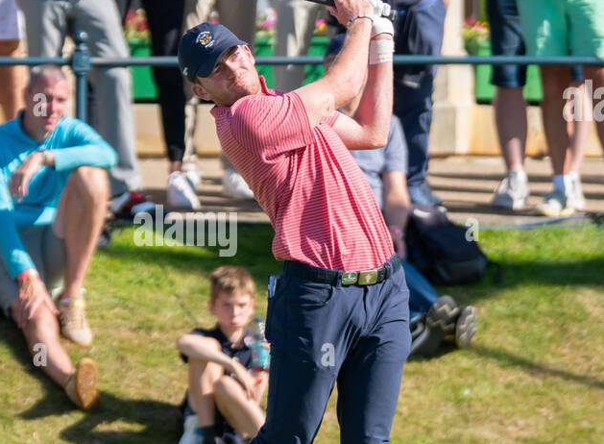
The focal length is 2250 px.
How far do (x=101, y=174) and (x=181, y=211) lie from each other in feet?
5.76

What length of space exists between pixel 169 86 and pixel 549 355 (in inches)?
118

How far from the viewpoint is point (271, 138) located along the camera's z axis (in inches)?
294

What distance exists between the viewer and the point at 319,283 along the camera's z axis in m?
7.36

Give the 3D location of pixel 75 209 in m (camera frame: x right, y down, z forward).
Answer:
(-1.30, -0.08, 12.85)

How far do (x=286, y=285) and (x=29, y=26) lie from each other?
23.5 feet

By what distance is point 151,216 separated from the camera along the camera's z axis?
46.6 ft

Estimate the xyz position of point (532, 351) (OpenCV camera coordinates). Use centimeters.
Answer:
(139, 78, 1366)

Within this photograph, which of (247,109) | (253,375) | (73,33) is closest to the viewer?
(247,109)

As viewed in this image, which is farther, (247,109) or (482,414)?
(482,414)

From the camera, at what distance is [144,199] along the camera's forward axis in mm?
14334

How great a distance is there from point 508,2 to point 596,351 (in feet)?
8.80

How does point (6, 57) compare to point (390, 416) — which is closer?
point (390, 416)

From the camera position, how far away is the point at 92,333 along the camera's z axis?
13347 mm

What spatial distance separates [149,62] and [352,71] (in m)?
6.22

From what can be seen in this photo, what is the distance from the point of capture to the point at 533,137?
19134 millimetres

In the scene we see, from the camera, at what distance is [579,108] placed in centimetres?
1484

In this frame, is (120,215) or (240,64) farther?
(120,215)

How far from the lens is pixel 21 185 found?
1248cm

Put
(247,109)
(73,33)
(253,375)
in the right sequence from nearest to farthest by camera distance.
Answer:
(247,109) → (253,375) → (73,33)

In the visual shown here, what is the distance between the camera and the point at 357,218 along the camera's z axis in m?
7.48

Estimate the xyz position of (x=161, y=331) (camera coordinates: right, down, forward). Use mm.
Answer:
(-842, 655, 13478)

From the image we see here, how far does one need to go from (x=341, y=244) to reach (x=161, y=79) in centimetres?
716
